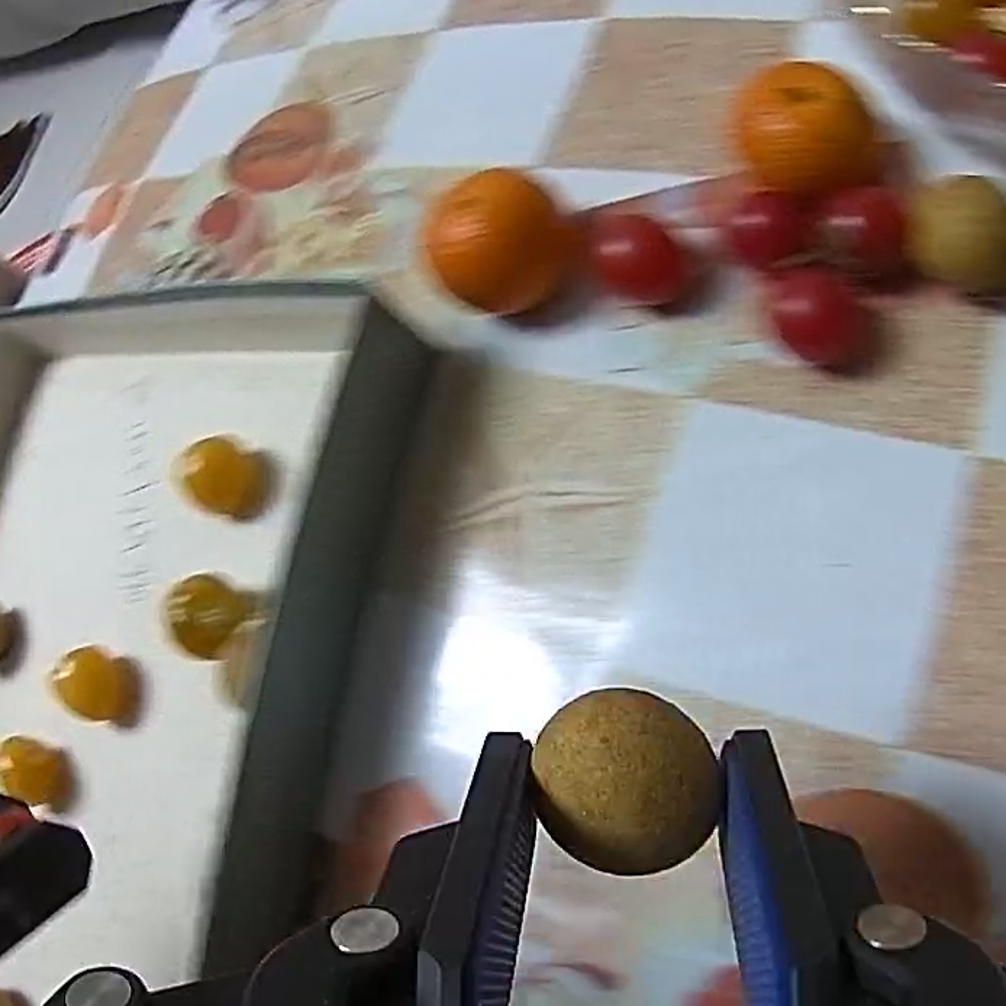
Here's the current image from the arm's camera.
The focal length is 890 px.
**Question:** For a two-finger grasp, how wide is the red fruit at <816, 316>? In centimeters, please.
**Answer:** I'd put it at 2.2 centimeters.

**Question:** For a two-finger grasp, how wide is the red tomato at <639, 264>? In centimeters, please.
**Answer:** I'd put it at 2.3 centimeters.

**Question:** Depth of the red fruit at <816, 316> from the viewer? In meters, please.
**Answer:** About 0.182 meters.

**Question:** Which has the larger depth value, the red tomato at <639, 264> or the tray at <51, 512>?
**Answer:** The tray is more distant.

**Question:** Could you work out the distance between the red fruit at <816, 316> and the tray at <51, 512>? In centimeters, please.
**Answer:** About 26.1 centimeters, straight-line.

